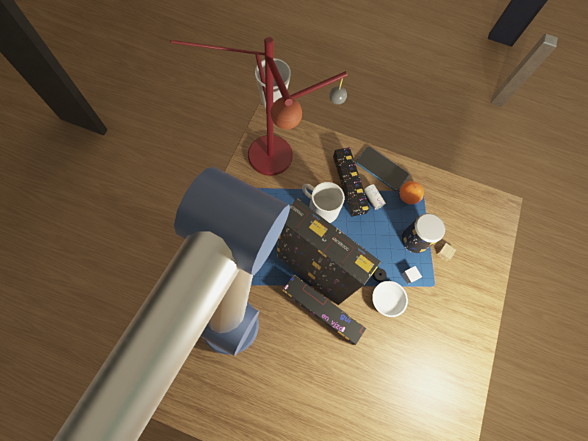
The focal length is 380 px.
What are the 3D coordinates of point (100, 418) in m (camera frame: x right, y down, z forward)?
(-0.198, 0.202, 0.385)

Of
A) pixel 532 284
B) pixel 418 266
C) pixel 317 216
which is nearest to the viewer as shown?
pixel 317 216

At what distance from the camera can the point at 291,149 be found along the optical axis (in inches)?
42.31

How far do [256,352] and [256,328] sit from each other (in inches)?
2.47

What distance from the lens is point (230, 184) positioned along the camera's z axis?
1.497 ft

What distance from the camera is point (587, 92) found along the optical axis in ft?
6.764

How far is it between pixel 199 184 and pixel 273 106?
277 millimetres

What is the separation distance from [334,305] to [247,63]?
1554 mm

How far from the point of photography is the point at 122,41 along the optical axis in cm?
201.4

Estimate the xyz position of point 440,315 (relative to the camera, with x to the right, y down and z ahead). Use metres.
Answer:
(0.369, 0.240, 0.949)

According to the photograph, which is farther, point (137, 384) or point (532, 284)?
point (532, 284)

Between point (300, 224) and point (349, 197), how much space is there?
33.3 cm

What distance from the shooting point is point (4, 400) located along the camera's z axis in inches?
55.68

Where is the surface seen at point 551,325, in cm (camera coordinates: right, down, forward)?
(110.6, 45.0, 161.9)

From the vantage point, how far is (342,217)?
3.359 feet

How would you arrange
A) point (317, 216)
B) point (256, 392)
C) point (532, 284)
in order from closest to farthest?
point (317, 216)
point (256, 392)
point (532, 284)

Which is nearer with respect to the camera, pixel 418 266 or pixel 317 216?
pixel 317 216

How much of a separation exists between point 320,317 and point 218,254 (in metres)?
0.516

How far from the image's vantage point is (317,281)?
2.904ft

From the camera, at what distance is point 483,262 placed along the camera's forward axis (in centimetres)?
100.3

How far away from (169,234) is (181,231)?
1.275m

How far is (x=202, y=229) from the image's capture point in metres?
0.444

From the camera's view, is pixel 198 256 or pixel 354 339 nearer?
pixel 198 256
